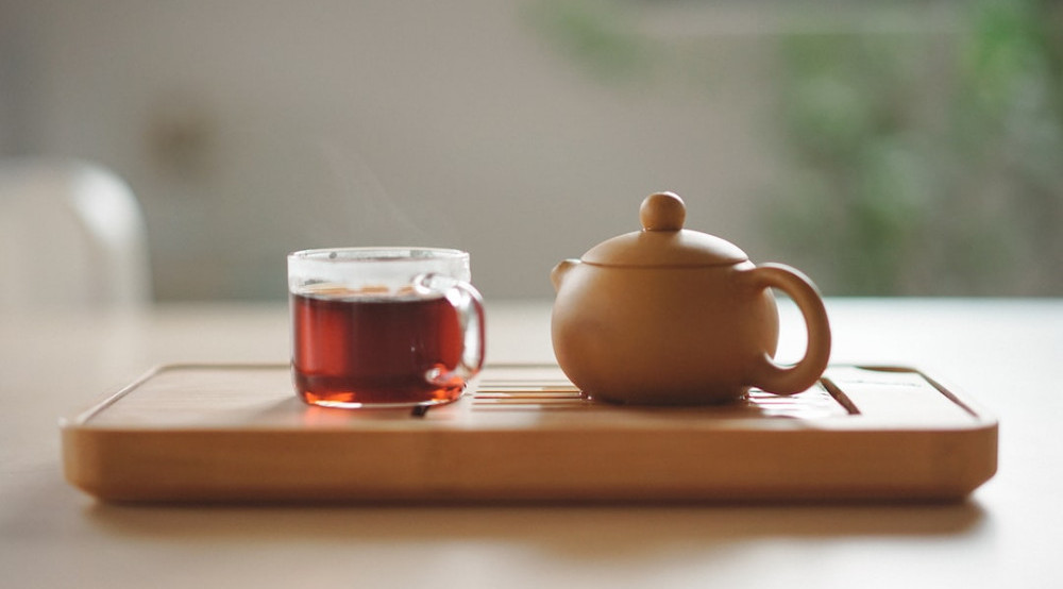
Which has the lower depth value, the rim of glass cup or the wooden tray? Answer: The wooden tray
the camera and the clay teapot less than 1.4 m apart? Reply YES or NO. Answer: YES
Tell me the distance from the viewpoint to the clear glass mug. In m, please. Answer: ~0.775 m
